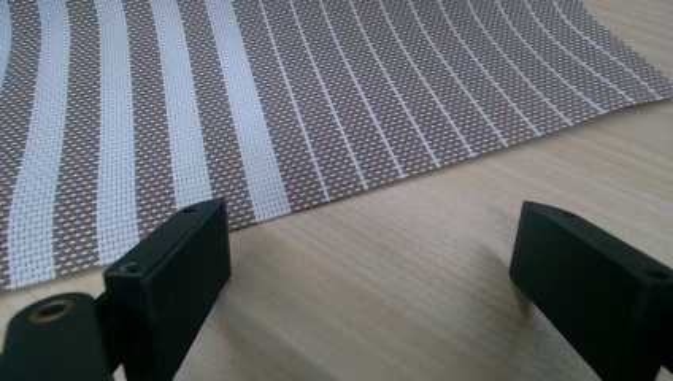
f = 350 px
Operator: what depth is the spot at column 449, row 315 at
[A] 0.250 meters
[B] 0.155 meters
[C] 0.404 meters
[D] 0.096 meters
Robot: D
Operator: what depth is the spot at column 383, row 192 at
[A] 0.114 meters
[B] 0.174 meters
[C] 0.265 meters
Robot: A
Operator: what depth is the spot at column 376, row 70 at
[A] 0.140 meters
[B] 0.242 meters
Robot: A
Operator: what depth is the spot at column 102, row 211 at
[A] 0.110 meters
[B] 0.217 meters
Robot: A
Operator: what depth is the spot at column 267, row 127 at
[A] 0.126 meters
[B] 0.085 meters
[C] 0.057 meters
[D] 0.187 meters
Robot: A
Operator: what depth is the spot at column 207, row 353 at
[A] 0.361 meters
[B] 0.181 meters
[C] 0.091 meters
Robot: C
